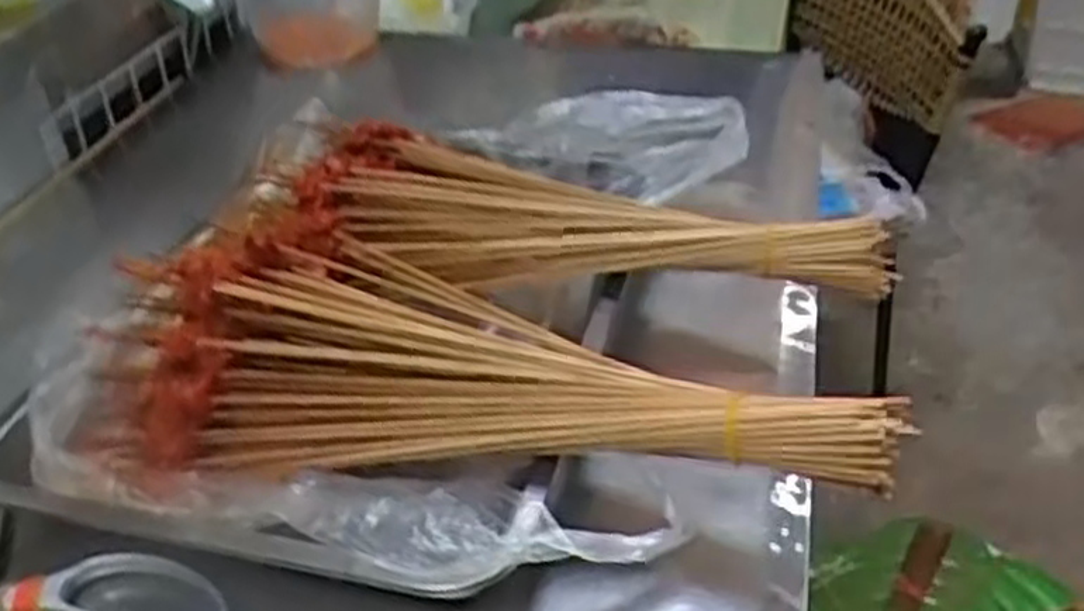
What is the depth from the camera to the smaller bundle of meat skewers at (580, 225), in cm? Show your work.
Edge pixels: (332, 187), (893, 283)
Real size across the line of sight ≈ 35.9 cm
Size in pixels = √((893 − 332)² + (283 − 187)²) = 569 px
Focal length ≈ 1040 px
Distance from the camera = focal length × real size / size in pixels = 1040 × 35.9 / 569 = 65.6 cm
